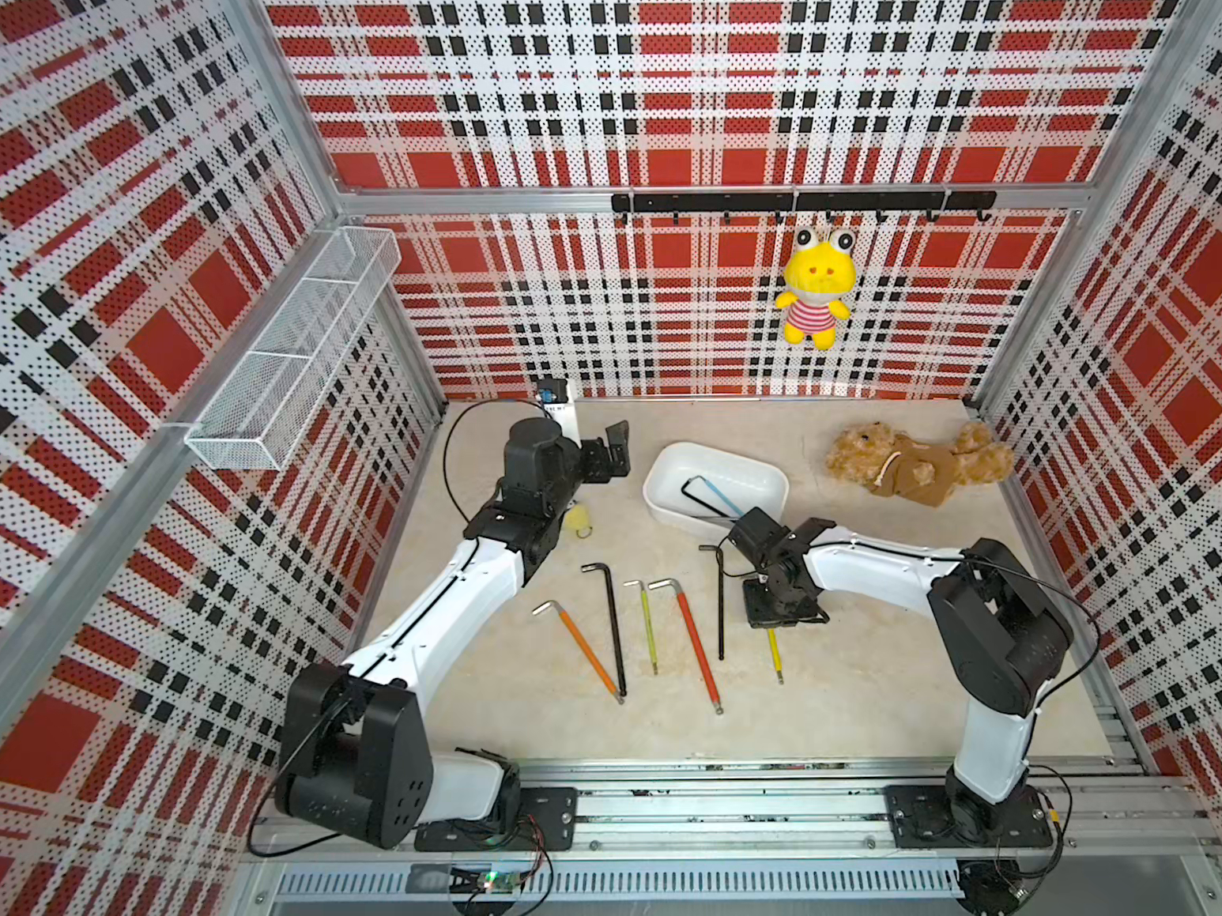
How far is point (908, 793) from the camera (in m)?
0.76
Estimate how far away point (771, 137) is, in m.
0.86
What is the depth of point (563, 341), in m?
1.19
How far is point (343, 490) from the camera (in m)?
0.96
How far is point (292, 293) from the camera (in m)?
0.78
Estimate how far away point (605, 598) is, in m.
0.95
